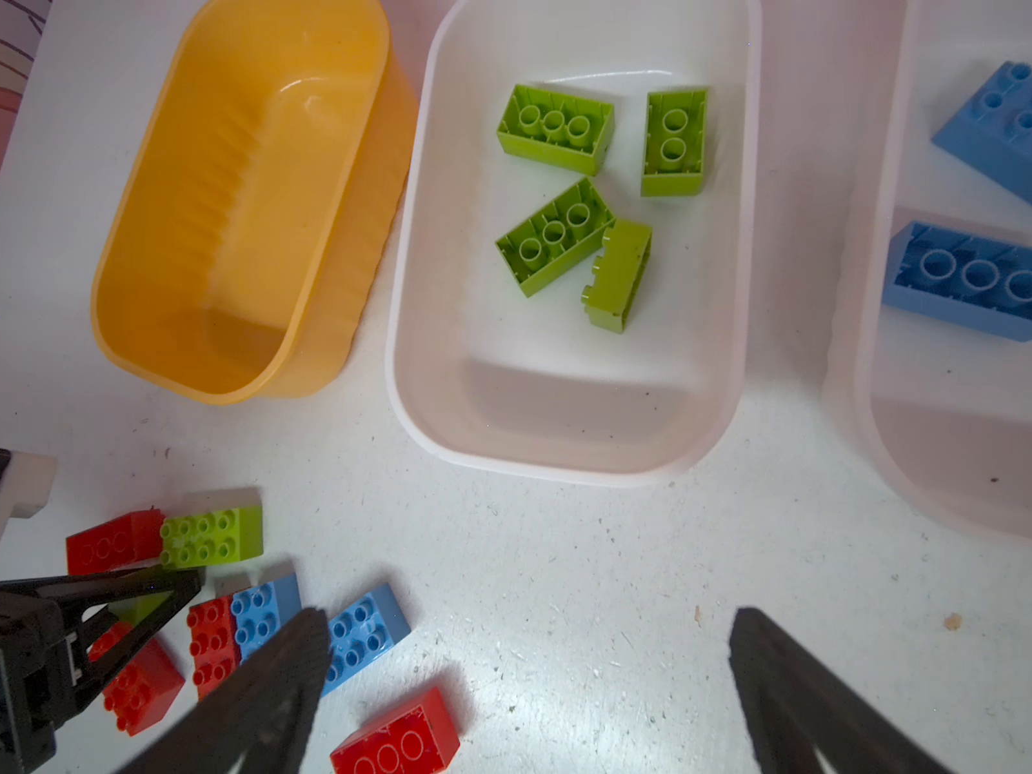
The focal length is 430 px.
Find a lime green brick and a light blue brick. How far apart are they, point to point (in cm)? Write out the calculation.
Lime green brick: pixel (674, 108), depth ≈ 24.2 cm
Light blue brick: pixel (369, 627), depth ≈ 24.8 cm
Gap across the image ≈ 32.3 cm
Depth gap = 24.8 − 24.2 = 0.6 cm
Straight-line distance = √(gap across the image² + depth gap²) = √(32.3² + 0.6²) = 32.3 cm
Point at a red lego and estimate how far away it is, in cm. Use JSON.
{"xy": [408, 743], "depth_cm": 23.1}
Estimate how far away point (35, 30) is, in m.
0.477
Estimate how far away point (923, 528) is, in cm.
20.5
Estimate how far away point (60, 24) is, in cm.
43.9
